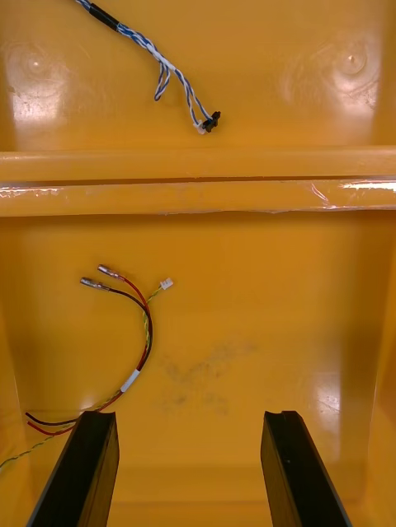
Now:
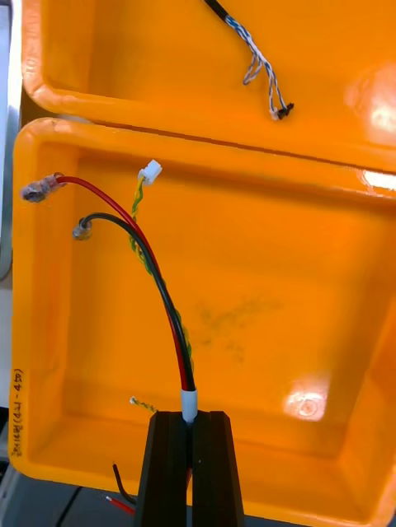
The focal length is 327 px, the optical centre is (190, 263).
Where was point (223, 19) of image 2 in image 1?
[115, 28]
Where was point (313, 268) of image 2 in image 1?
[286, 294]
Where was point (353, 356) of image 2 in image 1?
[354, 384]
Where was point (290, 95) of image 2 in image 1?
[213, 102]
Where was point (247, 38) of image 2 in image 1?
[147, 46]
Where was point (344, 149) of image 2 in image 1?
[282, 160]
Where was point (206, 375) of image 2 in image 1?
[190, 436]
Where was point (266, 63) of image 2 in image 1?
[177, 71]
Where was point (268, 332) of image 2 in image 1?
[250, 376]
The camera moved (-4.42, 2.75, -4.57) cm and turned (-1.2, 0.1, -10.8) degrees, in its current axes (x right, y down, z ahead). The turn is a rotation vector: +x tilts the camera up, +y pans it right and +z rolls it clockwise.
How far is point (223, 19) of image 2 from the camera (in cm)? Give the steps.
Same point in image 1: (115, 28)
Lens distortion: too large to triangulate
Depth by eye ≈ 24.4 cm
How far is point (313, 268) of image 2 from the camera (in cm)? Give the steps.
Same point in image 1: (286, 294)
Lens distortion: small
Corrected for the turn = (286, 294) rotated by (1.2, -0.1, 10.8) degrees = (278, 304)
Parallax in y = 304 - 268 = 36 px
Pixels from centre = 304 - 263 = 41 px
Depth = (focal length * move down - pixels from centre * move ahead) / parallax = (327 * 2.75 - 41 * (-4.57)) / 36 = (899.25 - (-187.37)) / 36 = 1086.62 / 36 = 30.2 cm
